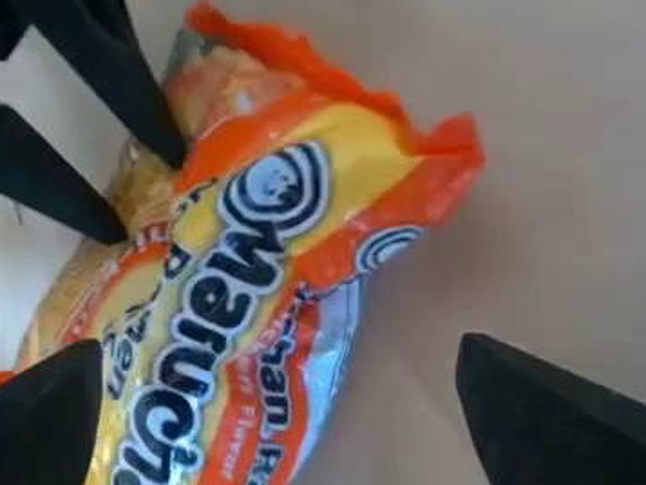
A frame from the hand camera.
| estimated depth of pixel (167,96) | 176 millimeters. |
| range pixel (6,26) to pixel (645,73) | 174 millimeters. |
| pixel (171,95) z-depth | 174 millimeters. |
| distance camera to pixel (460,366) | 113 millimeters. |
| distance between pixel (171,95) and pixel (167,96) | 2 millimeters. |
